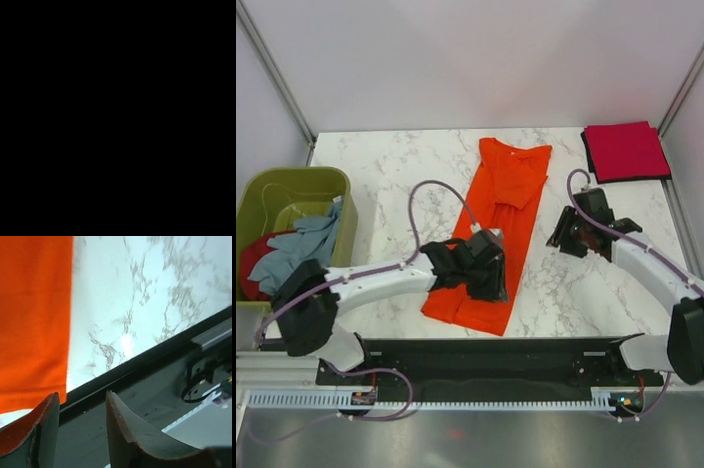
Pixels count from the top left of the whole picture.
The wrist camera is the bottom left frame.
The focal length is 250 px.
how far till the fingertips are even with the black rail @ [156, 348]
A rough figure will do. 5 inches.
Camera view: the black rail @ [156, 348] left or right of the gripper? Right.
